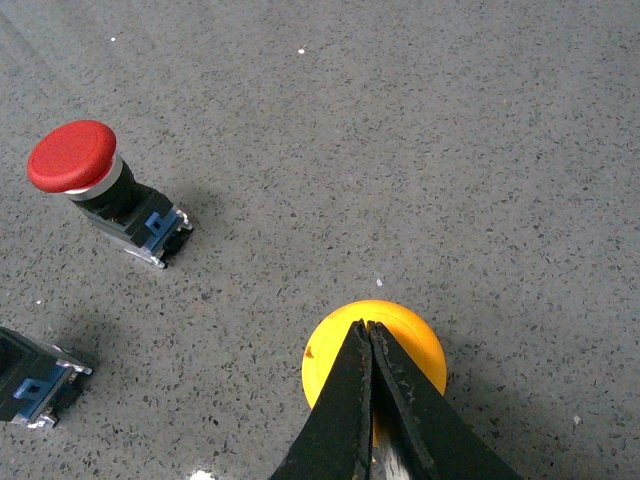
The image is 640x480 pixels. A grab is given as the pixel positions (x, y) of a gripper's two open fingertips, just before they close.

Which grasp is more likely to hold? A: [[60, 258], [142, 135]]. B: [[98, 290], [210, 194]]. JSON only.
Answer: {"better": "A", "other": "misses"}

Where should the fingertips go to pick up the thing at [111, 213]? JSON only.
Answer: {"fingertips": [[55, 236], [159, 152]]}

